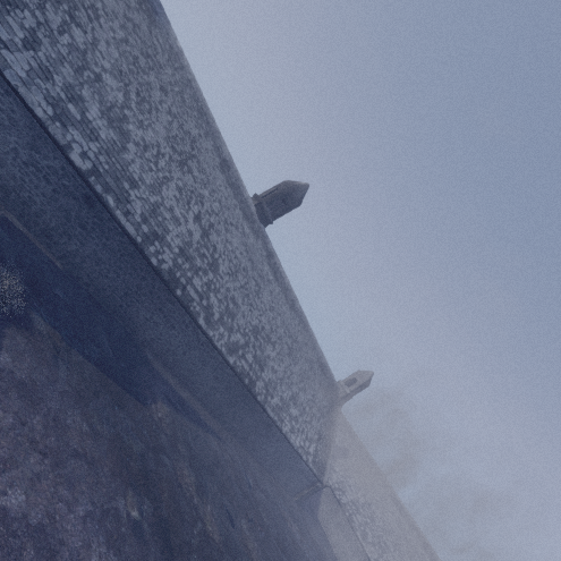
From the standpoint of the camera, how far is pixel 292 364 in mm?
28128

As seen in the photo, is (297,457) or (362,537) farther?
(362,537)

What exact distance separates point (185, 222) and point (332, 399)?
2511 cm

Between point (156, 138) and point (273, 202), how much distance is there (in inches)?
367

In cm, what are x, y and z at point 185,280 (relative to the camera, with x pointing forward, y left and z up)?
(1780, 464, -3)

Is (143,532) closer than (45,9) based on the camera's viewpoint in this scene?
Yes

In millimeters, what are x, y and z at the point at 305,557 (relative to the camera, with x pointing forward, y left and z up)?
(24078, -1699, -19027)

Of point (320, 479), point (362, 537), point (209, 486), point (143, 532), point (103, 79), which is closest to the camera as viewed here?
point (143, 532)

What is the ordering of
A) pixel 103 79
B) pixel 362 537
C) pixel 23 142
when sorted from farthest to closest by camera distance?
pixel 362 537
pixel 103 79
pixel 23 142

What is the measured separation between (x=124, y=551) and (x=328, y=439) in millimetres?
28571

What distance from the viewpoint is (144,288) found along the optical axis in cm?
1663

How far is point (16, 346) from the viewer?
9.30 m

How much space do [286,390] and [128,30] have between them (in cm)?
2274

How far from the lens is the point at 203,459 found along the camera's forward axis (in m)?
16.8

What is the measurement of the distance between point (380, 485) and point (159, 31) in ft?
161

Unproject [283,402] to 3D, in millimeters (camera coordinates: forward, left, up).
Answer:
(26503, -243, -9108)

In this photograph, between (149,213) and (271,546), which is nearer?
(149,213)

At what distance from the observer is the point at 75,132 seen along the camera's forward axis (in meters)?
13.2

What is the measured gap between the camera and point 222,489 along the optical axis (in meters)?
16.9

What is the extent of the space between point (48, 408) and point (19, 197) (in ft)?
26.6

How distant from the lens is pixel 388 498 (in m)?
42.6

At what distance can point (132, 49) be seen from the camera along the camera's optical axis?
51.2 ft

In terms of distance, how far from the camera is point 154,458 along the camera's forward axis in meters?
12.6
